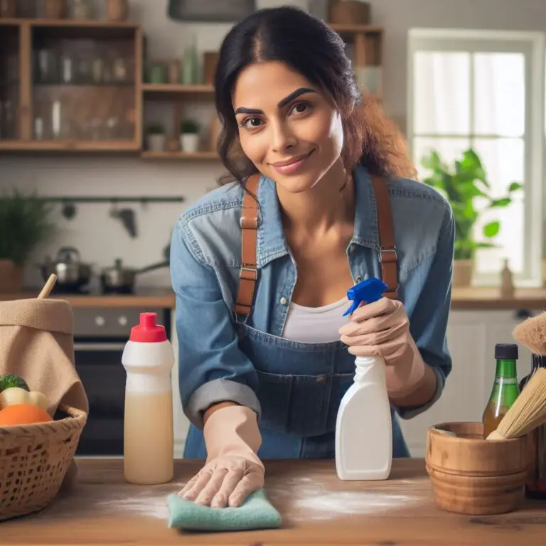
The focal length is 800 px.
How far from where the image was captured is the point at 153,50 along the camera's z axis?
3.78 m

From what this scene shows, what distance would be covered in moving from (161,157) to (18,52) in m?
0.83

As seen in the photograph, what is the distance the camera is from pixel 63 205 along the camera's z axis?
12.5ft

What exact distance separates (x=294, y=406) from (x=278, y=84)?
0.57m

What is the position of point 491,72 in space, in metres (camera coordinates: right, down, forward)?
(1.07, -0.98, 3.95)

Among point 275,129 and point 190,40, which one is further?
point 190,40

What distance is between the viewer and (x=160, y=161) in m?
3.81

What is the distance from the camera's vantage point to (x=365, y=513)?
941 millimetres

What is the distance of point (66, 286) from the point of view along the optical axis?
11.0ft

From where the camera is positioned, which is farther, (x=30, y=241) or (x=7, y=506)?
(x=30, y=241)

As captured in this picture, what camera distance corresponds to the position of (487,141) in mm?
3979

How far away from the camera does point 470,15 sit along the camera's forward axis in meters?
3.85

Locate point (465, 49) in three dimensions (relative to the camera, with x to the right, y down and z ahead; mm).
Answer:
(940, -1093, 3934)

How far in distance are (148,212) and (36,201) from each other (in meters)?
0.52

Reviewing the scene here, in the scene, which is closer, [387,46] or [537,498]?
[537,498]

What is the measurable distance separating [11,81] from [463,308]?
228 cm

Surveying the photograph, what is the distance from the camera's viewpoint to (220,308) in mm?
1283

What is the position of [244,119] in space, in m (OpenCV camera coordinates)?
(-0.04, -0.24, 1.25)

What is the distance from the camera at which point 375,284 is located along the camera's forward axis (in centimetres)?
107

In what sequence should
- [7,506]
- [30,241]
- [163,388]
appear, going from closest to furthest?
1. [7,506]
2. [163,388]
3. [30,241]

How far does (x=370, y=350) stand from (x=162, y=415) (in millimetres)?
287

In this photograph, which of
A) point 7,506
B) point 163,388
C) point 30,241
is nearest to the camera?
point 7,506

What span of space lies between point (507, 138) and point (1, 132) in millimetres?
2413
